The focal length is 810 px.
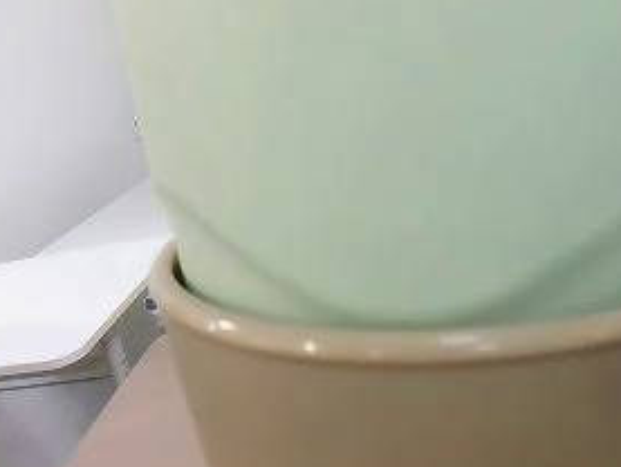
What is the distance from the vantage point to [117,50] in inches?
134.62

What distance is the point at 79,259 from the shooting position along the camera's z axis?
165.1 cm

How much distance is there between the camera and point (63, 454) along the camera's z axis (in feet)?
7.723

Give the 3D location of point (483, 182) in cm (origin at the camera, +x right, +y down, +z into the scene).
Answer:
(1.4, -0.4, 6.6)

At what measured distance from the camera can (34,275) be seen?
1600mm

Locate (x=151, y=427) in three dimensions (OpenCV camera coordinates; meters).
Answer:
(-0.171, 0.201, 0.833)

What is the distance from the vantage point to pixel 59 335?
1211mm

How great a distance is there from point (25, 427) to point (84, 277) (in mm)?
907

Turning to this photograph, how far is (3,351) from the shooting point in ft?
3.899

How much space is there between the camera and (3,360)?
3.770ft

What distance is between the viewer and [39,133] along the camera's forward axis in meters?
2.608

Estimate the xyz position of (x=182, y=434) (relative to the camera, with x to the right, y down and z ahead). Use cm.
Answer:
(-13.4, 20.3, 81.1)

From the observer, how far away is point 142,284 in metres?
1.388
